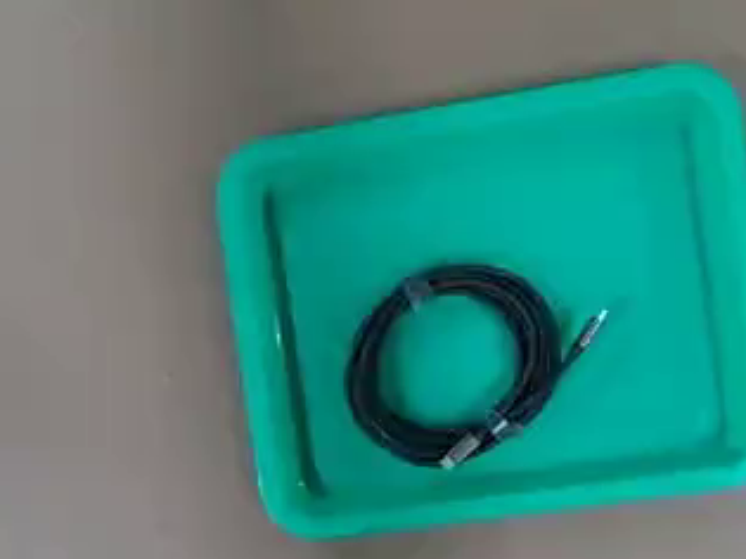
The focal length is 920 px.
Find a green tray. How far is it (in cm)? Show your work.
Location: (600, 185)
Edge pixels: (472, 101), (528, 512)
Apparent size = √((528 − 472)² + (512 − 101)²) = 415 px
Physical size ≈ 26.5 cm
Depth = focal length × physical size ÷ apparent size = 920 × 26.5 ÷ 415 = 58.7 cm
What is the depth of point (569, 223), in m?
0.598
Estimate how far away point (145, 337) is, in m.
0.643
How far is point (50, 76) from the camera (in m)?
0.642
